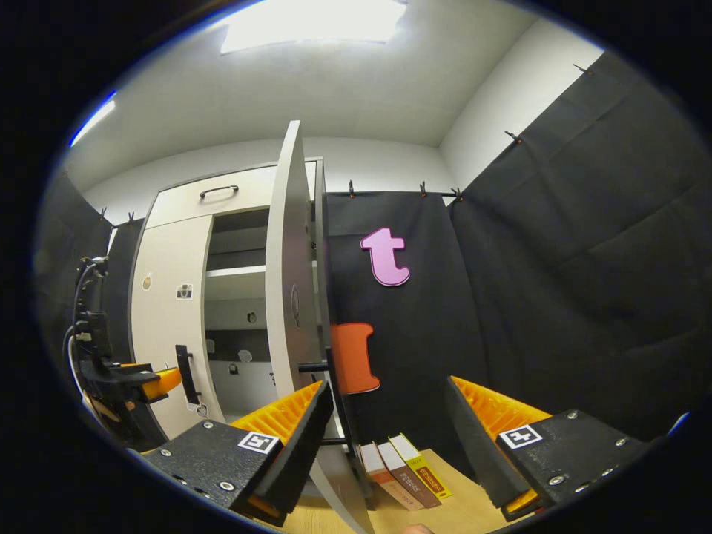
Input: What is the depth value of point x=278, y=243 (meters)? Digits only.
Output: 0.214
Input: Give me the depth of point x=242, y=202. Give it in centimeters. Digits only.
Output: 39.3
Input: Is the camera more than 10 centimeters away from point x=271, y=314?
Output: Yes.
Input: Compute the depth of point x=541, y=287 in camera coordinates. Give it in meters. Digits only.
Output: 0.719
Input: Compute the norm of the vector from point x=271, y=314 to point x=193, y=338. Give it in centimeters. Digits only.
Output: 21.9
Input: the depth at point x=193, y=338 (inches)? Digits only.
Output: 11.3
